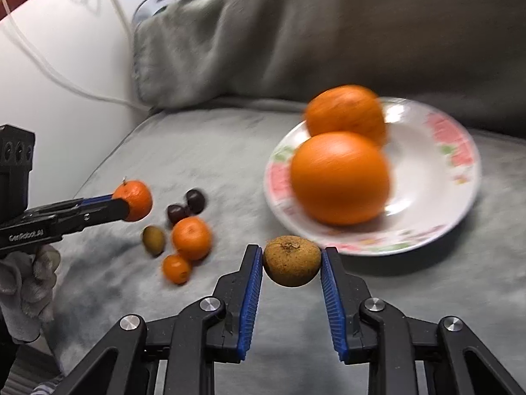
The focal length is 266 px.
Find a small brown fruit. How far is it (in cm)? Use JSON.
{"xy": [291, 260], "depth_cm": 11.6}
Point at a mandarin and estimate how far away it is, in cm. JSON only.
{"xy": [191, 238], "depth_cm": 21.0}
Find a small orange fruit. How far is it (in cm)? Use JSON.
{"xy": [177, 269], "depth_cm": 20.2}
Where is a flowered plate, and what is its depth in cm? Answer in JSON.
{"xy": [450, 173], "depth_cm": 18.7}
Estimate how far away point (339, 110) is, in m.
0.198
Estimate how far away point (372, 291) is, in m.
0.162
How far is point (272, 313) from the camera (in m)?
0.171
